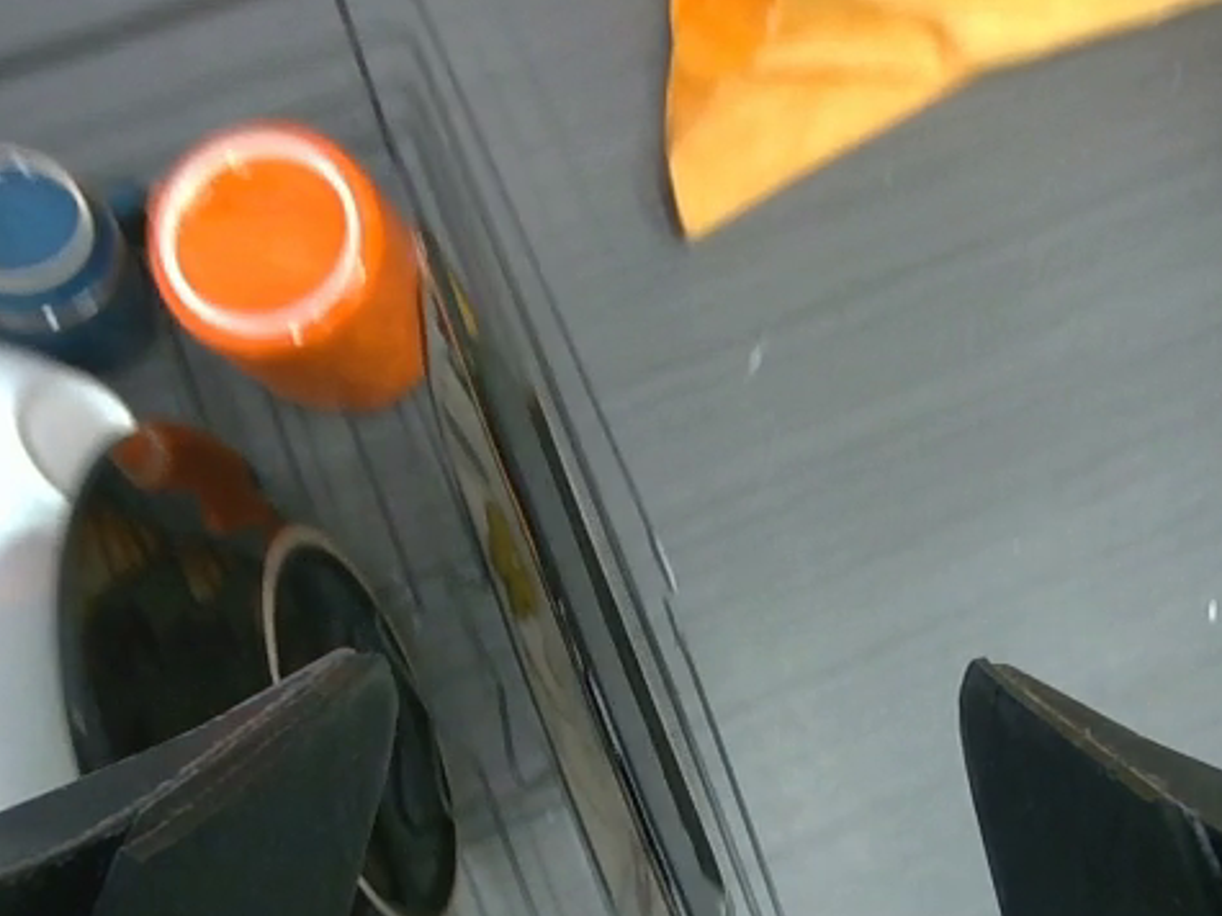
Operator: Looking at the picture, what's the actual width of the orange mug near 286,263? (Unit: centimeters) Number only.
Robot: 7.8
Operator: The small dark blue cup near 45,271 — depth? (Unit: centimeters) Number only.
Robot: 35.3
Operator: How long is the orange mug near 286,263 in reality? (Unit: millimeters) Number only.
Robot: 119
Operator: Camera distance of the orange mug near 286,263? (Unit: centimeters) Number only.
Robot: 34.9
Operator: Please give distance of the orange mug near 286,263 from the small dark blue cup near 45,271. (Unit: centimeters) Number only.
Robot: 8.8
